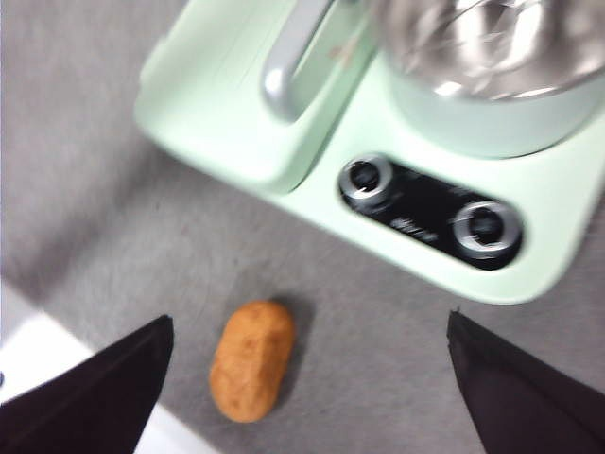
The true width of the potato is 2 inches.
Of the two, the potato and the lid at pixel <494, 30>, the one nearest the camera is the lid.
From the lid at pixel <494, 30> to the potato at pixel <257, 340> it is 10 inches.
